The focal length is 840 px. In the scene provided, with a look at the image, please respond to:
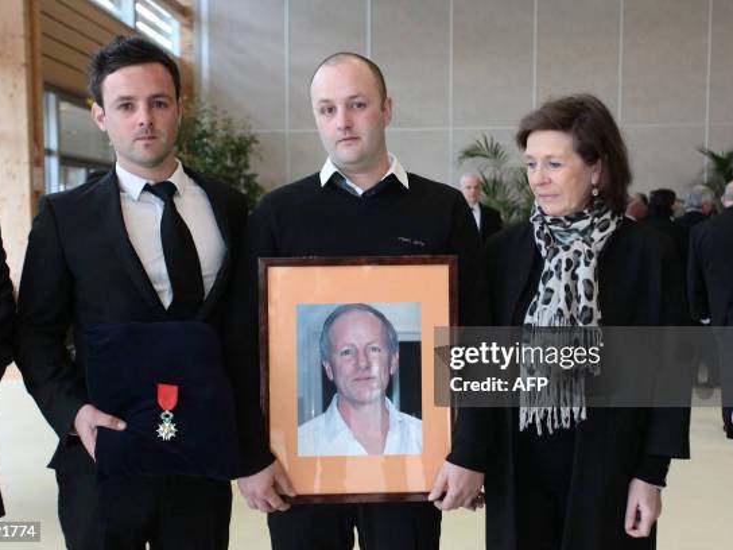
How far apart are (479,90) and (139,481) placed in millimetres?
11426

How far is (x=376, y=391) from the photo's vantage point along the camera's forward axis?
6.59 ft

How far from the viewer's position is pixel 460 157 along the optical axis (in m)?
12.8

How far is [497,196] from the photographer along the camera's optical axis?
39.9 ft

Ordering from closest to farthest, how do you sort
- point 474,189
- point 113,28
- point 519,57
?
point 474,189
point 113,28
point 519,57

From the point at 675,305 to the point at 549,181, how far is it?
43 centimetres

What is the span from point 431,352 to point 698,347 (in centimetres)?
71

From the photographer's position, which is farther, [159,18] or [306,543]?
[159,18]

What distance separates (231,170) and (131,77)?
9.28 meters

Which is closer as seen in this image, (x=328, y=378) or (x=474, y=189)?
(x=328, y=378)

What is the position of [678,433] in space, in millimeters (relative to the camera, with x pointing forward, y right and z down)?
(1994, 741, 376)

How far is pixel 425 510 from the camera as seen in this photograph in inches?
82.5

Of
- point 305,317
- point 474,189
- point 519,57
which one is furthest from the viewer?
point 519,57

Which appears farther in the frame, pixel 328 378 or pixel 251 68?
pixel 251 68

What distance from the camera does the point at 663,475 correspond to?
2018 mm

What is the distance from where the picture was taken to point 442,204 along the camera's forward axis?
6.97ft

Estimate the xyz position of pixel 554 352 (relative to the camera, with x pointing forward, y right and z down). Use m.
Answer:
(2.08, 0.47, 0.19)

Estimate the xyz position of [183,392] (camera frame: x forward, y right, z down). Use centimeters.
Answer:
(191, -42, 27)

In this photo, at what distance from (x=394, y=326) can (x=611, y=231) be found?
1.95 feet

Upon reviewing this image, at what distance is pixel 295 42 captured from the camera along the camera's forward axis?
1283cm

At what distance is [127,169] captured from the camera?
2142 millimetres

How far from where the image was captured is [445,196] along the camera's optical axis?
2.15m

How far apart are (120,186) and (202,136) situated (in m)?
9.19
